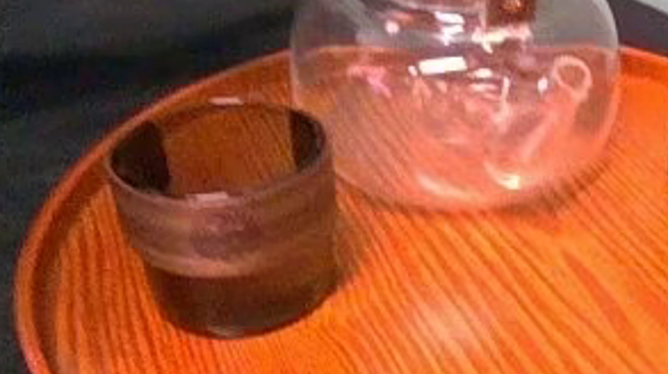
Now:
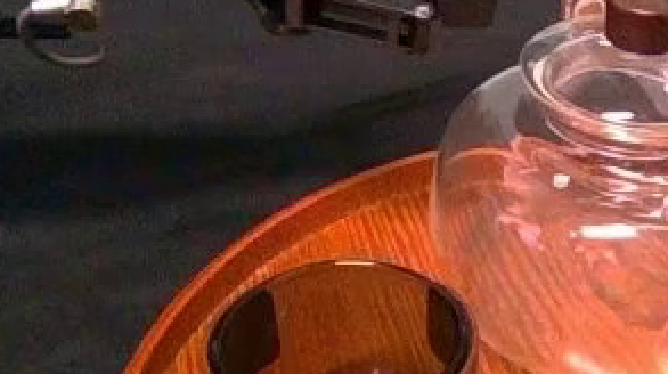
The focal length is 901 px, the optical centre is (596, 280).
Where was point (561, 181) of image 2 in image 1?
[396, 29]
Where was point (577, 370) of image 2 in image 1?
[425, 191]
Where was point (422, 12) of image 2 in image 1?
out of view
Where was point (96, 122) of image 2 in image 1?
out of view
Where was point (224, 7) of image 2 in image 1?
out of view
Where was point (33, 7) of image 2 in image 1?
out of view
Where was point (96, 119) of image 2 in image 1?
out of view
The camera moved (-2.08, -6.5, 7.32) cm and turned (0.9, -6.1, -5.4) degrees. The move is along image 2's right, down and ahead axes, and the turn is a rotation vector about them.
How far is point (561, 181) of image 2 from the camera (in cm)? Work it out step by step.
Same point in image 1: (396, 29)
Lens distortion: small
Corrected for the turn = (396, 29) rotated by (-0.9, 6.1, 5.4) degrees = (518, 35)
Shift in y = 35 − 181 = -146 px
Pixels from centre = 35 − 280 = -245 px
Depth = (focal length × move down − pixels from centre × move ahead) / shift = (901 × (-6.5) − (-245) × 7.32) / (-146) = (-5856.5 − (-1793.4)) / (-146) = -4063.1 / (-146) = 27.8 cm
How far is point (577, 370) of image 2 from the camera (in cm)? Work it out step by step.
Same point in image 1: (425, 191)
Lens distortion: small
Corrected for the turn = (425, 191) rotated by (-0.9, 6.1, 5.4) degrees = (531, 195)
Shift in y = 195 − 370 = -175 px
Pixels from centre = 195 − 280 = -85 px
Depth = (focal length × move down − pixels from centre × move ahead) / shift = (901 × (-6.5) − (-85) × 7.32) / (-175) = (-5856.5 − (-622.2)) / (-175) = -5234.3 / (-175) = 29.9 cm
